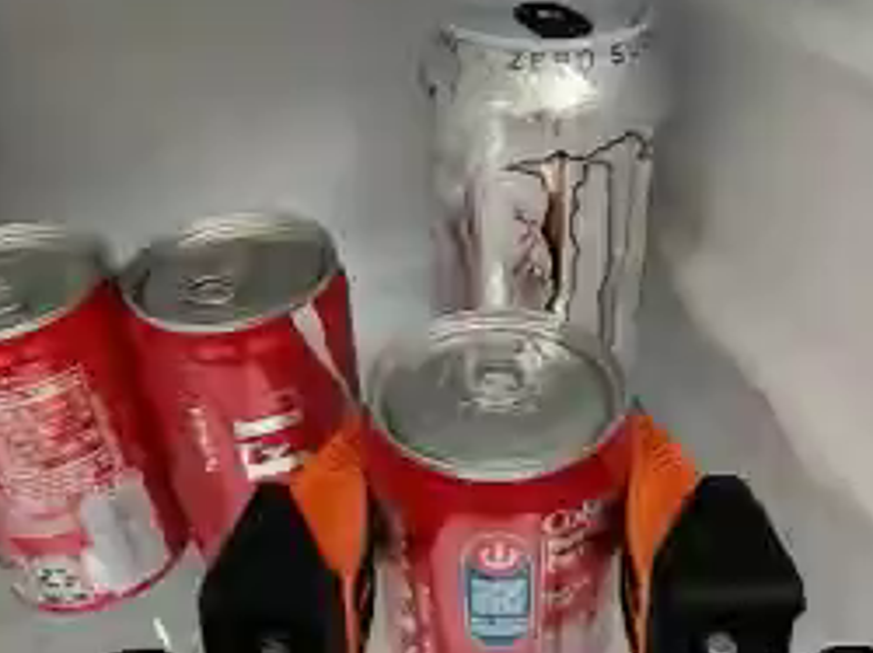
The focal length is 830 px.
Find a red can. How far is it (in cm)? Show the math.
Location: (239, 364)
Opposite edges: (150, 405), (354, 343)
Size in the image = √((354 − 150)² + (405 − 343)²) = 213 px
Actual size ≈ 5.2 cm
Depth = focal length × actual size ÷ size in the image = 830 × 5.2 ÷ 213 = 20.3 cm
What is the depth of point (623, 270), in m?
0.229
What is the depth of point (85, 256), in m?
0.215
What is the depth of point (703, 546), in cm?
13.7
